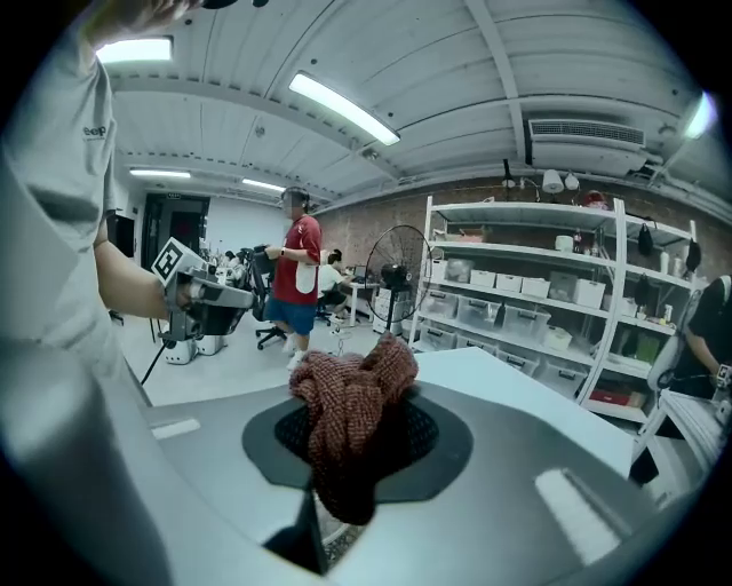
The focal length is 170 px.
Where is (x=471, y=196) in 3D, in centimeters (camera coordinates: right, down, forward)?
(149.8, -129.1, 199.8)

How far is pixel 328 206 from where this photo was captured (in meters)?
4.42

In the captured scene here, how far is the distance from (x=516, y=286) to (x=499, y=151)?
1880 mm

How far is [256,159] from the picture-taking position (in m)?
2.42

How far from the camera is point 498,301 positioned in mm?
1469

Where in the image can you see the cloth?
(349, 405)

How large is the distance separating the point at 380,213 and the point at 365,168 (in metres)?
0.89

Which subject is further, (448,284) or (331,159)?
(331,159)

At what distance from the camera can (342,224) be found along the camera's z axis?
13.567ft

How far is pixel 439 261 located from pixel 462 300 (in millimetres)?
508

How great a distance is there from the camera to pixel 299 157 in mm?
2475

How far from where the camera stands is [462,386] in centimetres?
26.4

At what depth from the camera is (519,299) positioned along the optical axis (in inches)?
50.78

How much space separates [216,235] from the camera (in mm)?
3833

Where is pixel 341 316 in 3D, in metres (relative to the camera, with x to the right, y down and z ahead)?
(-0.434, 0.525, 3.254)

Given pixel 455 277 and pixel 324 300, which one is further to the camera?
pixel 324 300

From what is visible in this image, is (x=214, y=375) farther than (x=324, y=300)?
No

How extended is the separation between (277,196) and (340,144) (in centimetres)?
290.0
